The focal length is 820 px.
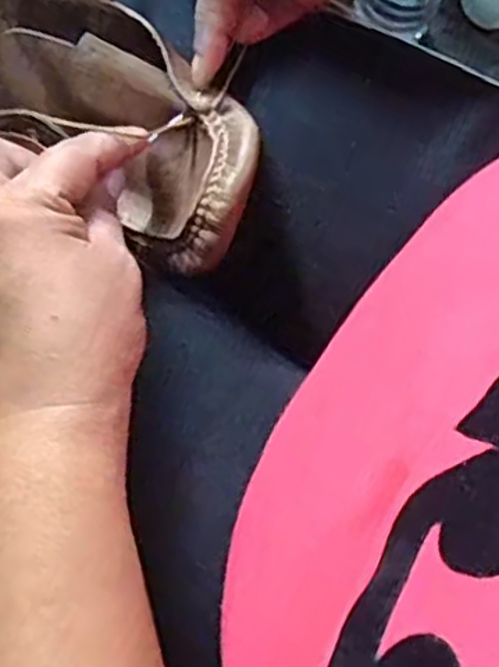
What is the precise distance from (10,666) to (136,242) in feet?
0.62

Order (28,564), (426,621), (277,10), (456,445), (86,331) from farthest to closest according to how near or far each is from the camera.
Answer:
(277,10) > (86,331) > (28,564) > (456,445) > (426,621)

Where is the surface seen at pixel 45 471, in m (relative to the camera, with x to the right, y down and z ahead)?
(-0.064, 0.043, 0.257)

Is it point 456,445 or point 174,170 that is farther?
point 174,170

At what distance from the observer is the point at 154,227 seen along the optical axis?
35.9 centimetres

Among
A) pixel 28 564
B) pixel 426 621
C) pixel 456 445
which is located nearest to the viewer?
pixel 426 621

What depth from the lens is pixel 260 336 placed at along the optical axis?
0.37 meters

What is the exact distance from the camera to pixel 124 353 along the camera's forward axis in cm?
28.4

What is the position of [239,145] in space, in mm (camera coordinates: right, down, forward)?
(-4, -77, 330)

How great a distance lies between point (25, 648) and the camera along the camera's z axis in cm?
23.8

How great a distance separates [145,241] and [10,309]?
103 millimetres

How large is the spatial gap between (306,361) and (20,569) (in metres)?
0.17

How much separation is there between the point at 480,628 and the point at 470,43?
2.573ft

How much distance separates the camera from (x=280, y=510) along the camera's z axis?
0.28m

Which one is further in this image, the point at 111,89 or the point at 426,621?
the point at 111,89

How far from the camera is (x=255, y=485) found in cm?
30.2

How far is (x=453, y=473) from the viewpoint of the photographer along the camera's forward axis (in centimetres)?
19.1

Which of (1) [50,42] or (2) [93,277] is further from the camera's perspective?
(1) [50,42]

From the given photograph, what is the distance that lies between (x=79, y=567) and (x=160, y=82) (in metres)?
0.20

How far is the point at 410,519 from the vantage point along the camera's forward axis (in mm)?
191

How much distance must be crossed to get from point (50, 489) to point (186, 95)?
0.565 feet

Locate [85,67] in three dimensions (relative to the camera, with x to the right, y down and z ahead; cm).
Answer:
(-7.0, -11.4, 34.4)

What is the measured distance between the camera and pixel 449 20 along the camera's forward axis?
2.685 ft
